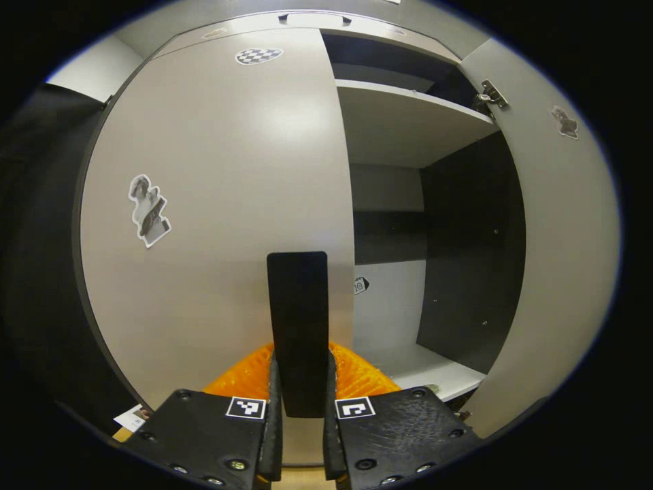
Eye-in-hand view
> Roughly how far is the point at (x=426, y=346) from the point at (x=401, y=235) in the actual scene in centimeters? Return JSON.
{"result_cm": 28.6}
> Tell me how far into the scene the point at (x=366, y=263) sits, measured from the camera. In centimeters, please. Return JSON.
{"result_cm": 44.3}
> What is the distance between the camera and the point at (x=429, y=190) in centimeters? Return JSON.
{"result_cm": 41.5}
> Tell me how far into the scene the point at (x=369, y=283) sits, measured from the camera. In centimeters, please. Return JSON.
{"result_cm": 44.5}
> Check which of the point at (x=401, y=235) and the point at (x=297, y=352) is farther from the camera. Return JSON.
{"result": "point at (x=401, y=235)"}
